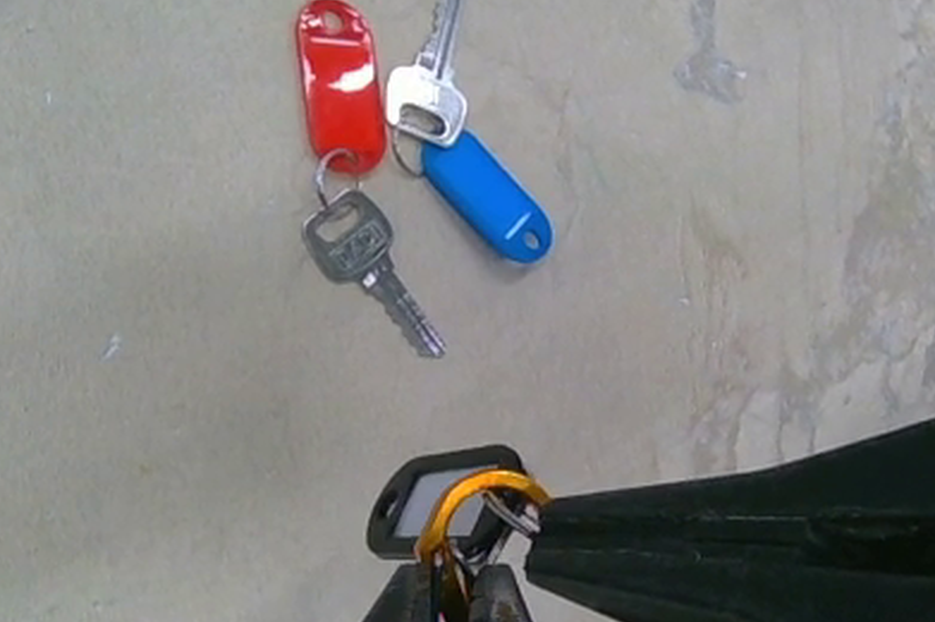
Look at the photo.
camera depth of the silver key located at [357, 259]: 25.6 cm.
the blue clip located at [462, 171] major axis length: 4.3 cm.
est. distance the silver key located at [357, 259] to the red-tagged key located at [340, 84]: 4.7 cm.
